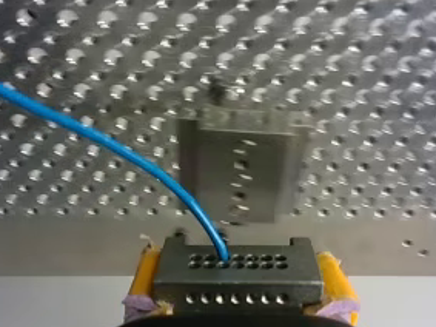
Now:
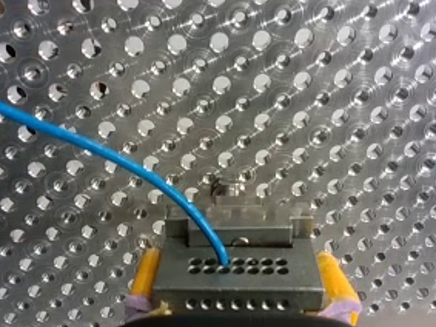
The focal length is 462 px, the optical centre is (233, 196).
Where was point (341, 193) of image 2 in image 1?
[334, 103]
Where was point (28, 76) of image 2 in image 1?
out of view
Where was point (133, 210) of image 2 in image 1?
[132, 104]
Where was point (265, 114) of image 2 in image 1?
[269, 17]
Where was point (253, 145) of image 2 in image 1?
[253, 48]
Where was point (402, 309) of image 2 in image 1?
[378, 215]
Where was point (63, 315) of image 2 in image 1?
[63, 199]
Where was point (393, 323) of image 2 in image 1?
[368, 227]
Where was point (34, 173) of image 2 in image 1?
[36, 59]
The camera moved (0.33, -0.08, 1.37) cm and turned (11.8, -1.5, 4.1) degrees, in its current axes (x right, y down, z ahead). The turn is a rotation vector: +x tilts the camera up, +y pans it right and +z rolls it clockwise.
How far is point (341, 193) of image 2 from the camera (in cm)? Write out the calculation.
In image 1: (334, 103)
Lens distortion: small
Corrected for the turn = (334, 103) rotated by (-11.8, 1.5, -4.1) degrees = (341, 192)
Parallax in y = 192 - 193 = -1 px, too small to triangulate
Depth ≈ 25.7 cm
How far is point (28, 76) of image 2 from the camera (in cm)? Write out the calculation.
In image 1: out of view, so can't triangulate
Depth ≈ 22.1 cm
